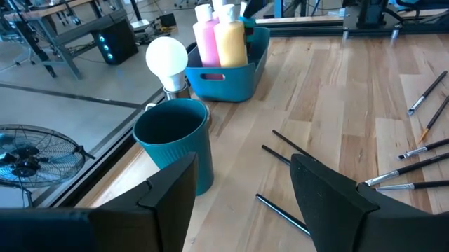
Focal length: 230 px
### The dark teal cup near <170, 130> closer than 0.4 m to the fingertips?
yep

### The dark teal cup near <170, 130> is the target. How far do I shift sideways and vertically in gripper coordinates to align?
left: 0.081 m, then down: 0.046 m

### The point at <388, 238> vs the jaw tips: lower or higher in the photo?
lower

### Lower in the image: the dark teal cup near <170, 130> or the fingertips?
the fingertips

